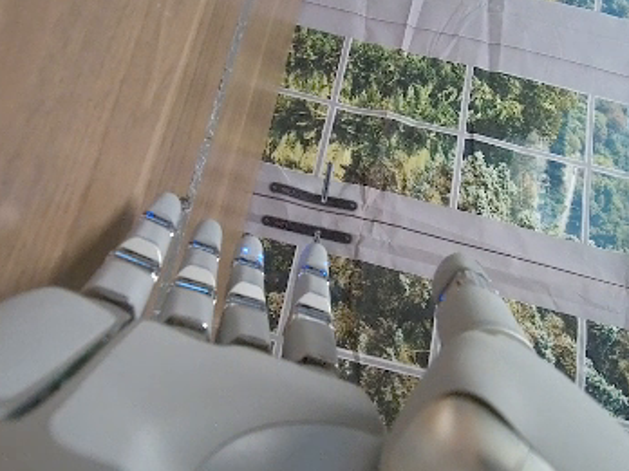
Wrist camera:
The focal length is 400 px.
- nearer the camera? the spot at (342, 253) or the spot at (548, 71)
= spot at (342, 253)
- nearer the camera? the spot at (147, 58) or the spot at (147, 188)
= spot at (147, 58)
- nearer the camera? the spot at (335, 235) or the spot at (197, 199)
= spot at (197, 199)
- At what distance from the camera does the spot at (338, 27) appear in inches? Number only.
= 26.0
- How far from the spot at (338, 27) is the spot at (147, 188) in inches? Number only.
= 21.8
